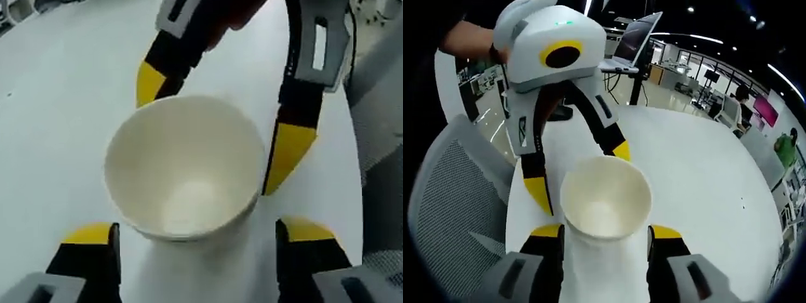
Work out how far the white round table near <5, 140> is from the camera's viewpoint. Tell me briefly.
Estimated at 26.7 centimetres.
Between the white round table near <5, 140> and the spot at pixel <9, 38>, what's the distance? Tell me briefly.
Straight line: 68.0 centimetres.
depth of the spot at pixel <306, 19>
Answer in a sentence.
That's 10.5 centimetres.
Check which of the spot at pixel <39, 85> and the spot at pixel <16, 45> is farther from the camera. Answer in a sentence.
That's the spot at pixel <16, 45>.
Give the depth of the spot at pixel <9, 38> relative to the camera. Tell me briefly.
Estimated at 57.6 centimetres.
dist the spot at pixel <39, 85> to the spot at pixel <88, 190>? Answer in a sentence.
I get 27.2 centimetres.
